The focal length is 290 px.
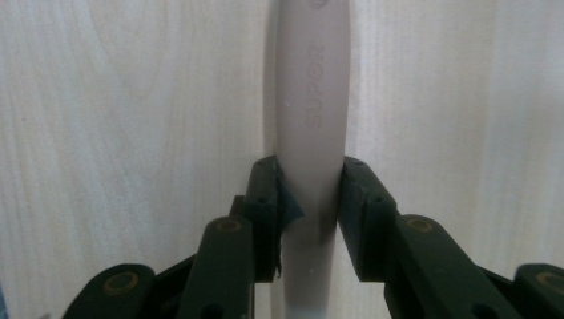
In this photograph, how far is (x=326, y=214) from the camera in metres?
0.09

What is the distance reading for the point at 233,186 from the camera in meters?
0.12

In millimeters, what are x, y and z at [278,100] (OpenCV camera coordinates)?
(-1, -16, 81)

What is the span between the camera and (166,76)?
4.12 inches

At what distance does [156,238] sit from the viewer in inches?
4.67

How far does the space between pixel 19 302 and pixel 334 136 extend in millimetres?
147

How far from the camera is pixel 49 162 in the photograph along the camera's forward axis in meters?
0.11

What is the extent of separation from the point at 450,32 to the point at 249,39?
0.07 m

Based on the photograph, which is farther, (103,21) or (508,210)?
(508,210)

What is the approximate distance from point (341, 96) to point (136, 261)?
0.11 m

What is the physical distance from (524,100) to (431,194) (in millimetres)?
52

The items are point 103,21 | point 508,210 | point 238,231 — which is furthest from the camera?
point 508,210

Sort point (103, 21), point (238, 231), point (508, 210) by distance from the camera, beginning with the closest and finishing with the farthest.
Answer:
point (238, 231)
point (103, 21)
point (508, 210)

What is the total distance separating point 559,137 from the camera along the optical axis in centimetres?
11.9

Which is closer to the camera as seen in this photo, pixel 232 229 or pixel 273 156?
pixel 232 229

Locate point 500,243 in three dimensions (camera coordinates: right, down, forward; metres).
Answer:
(0.099, 0.038, 0.129)

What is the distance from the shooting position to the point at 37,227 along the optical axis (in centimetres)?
11.5

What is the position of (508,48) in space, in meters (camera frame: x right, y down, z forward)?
(0.087, -0.042, 0.109)

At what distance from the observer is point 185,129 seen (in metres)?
0.11

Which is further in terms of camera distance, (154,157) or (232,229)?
(154,157)

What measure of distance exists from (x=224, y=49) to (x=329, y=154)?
55 mm

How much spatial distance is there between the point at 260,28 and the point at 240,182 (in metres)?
0.06

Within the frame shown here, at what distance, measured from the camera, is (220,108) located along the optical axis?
10.8 centimetres
